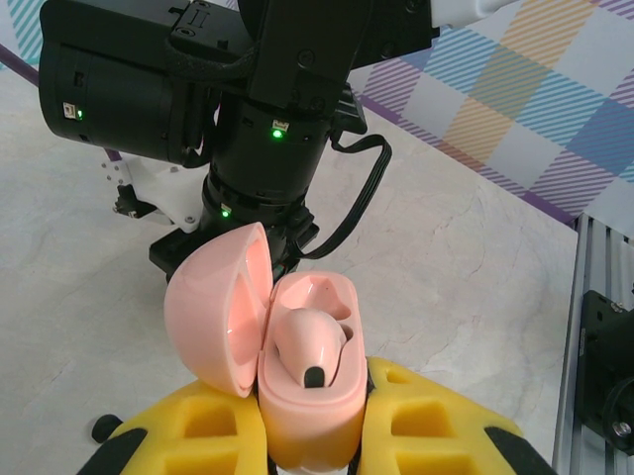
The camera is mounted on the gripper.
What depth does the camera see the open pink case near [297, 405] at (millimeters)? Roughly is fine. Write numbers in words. Sixty-three millimetres
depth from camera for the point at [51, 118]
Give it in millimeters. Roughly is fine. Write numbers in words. One hundred sixty-six millimetres
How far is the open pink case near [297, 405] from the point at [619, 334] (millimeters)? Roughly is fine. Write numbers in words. Four hundred sixty millimetres
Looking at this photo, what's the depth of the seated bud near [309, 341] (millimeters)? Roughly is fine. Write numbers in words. Sixty-seven millimetres
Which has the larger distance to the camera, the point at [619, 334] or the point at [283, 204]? The point at [619, 334]
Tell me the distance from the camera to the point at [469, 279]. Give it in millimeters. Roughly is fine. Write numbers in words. Four hundred forty-four millimetres
